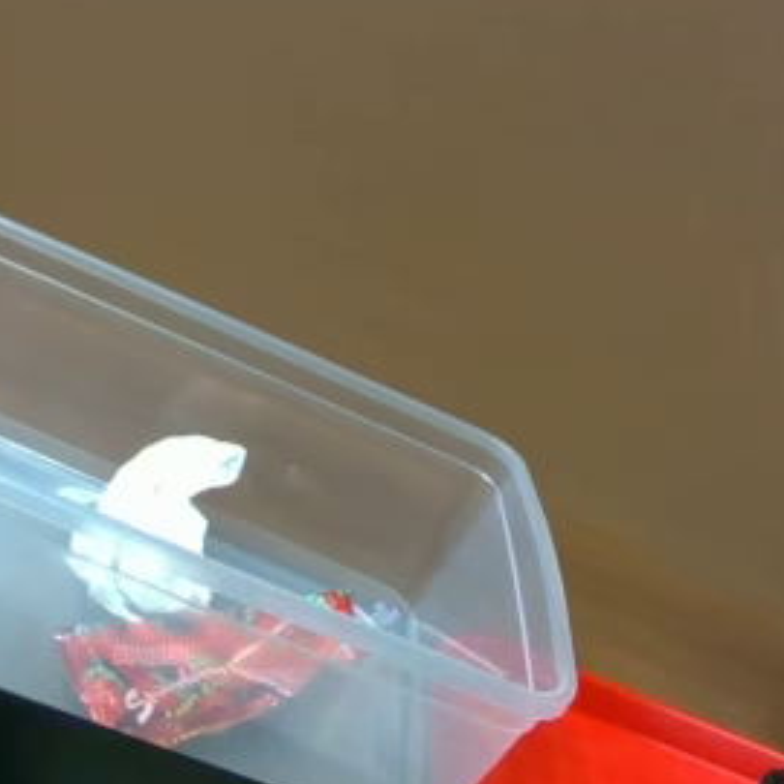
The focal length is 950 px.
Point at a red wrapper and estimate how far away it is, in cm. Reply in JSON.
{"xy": [181, 678], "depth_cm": 27.6}
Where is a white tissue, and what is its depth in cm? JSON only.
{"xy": [187, 466], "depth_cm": 38.0}
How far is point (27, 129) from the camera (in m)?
0.557
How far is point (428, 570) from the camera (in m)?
0.440
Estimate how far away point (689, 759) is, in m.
0.461
